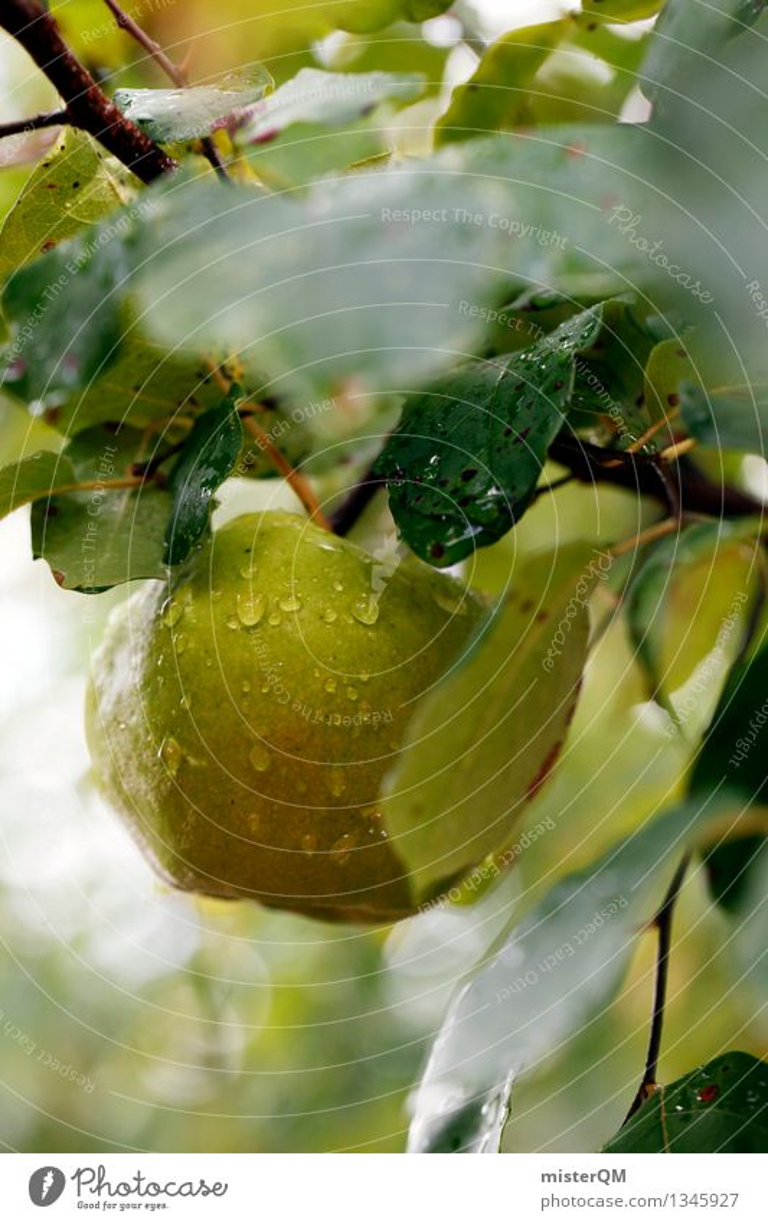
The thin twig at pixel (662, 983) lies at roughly 0.361 m from the camera.
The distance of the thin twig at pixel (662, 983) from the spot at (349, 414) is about 0.138 m.
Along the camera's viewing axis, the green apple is 0.329 m out.
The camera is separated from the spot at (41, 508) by 0.362 m.
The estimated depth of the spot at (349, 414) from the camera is 0.396 m.
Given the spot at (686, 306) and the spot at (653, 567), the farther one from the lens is the spot at (653, 567).
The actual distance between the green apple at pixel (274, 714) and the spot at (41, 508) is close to 0.071 m.
